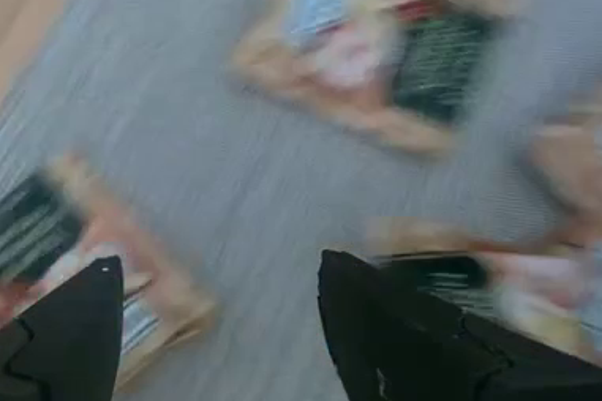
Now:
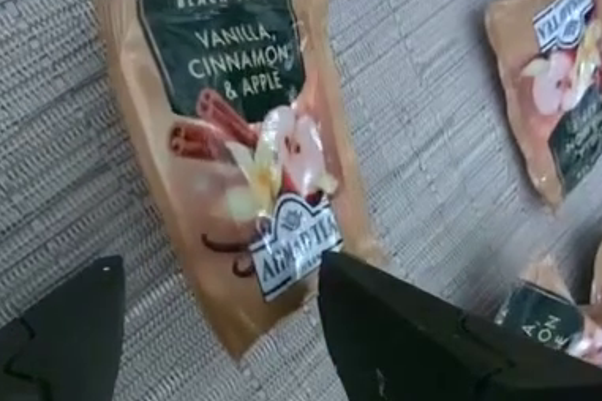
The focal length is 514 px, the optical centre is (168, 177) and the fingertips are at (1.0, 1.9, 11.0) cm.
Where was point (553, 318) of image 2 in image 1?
[456, 275]
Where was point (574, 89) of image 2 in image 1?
[375, 50]
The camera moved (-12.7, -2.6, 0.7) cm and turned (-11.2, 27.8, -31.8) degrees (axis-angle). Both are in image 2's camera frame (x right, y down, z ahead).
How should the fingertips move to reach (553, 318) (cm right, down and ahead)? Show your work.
Match in image 1: (456, 275)
Lens distortion: small
Without the rotation = (456, 275) rotated by (11.2, -27.8, 31.8) degrees = (134, 226)
Disparity in x = 134 − 553 = -419 px
Pixels from centre = 134 − 168 = -34 px
Depth = (focal length × move right − pixels from centre × move ahead) ÷ disparity = (514 × (-12.7) − (-34) × 0.7) ÷ (-419) = (-6527.8 − (-23.8)) ÷ (-419) = -6504 ÷ (-419) = 15.5 cm
Right of the camera ≈ 11.8 cm
Down from the camera ≈ 4.3 cm
Offset = (right, down, depth) − fingertips = (11.8, 4.3, 15.5) − (1.0, 1.9, 11.0) = (10.8, 2.4, 4.5) cm
If I closed now, would that point be between the fingertips? no
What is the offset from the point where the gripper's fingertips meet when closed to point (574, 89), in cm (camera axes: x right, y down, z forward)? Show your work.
Match in image 1: (375, 50)
Lens distortion: small
Without the rotation = (375, 50) rotated by (11.2, -27.8, 31.8) degrees = (190, 18)
Disparity in x = 190 − 574 = -384 px
Pixels from centre = 190 − 168 = 22 px
Depth = (focal length × move right − pixels from centre × move ahead) ÷ disparity = (514 × (-12.7) − 22 × 0.7) ÷ (-384) = (-6527.8 − 15.4) ÷ (-384) = -6543.2 ÷ (-384) = 17.0 cm
Right of the camera ≈ 13.6 cm
Down from the camera ≈ -3.0 cm
Offset = (right, down, depth) − fingertips = (13.6, -3.0, 17.0) − (1.0, 1.9, 11.0) = (12.6, -4.9, 6.0) cm
If I closed now, would that point be between the fingertips? no
